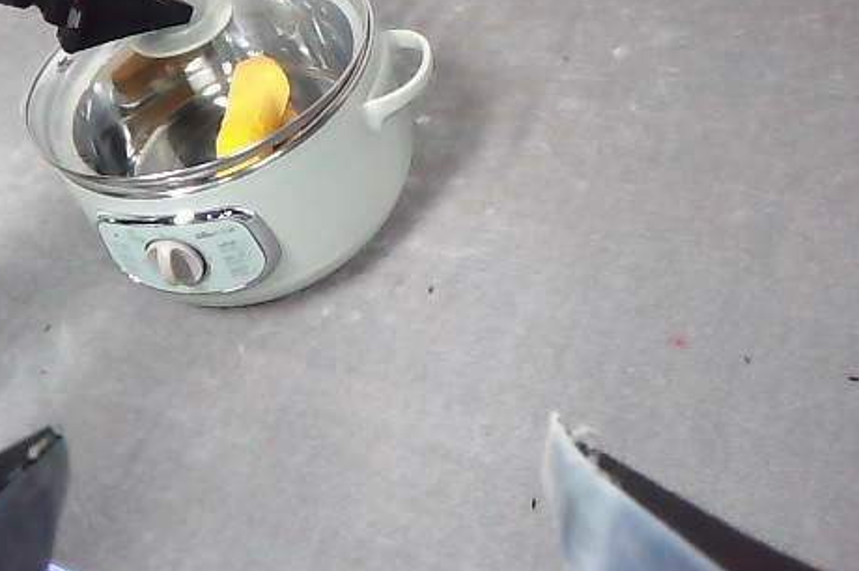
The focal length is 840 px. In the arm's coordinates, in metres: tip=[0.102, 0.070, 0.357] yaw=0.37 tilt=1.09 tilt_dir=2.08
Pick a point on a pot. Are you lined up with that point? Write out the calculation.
Pot: pixel (253, 159)
Going straight down, the gripper lands: below the picture
Error right in the picture ~ -0.093 m
Error up in the picture ~ 0.314 m
Picture right, in the arm's axes = (cos(yaw), sin(yaw)) = (cos(0.37), sin(0.37)) = (0.932, 0.362)
Picture up, in the arm's axes = (-sin(yaw), cos(yaw)) = (-0.362, 0.932)
Move = error right * picture right + error up * picture up = -0.093 * (0.932, 0.362) + 0.314 * (-0.362, 0.932) = (-0.200, 0.259) m
New position = tip + move = (0.102, 0.070) + (-0.200, 0.259) = (-0.098, 0.329) m
Length of the move = sqrt((-0.200)**2 + 0.259**2) = 0.327 m
Lined up (within 0.02 m)? 0.327 >= 0.02, so no
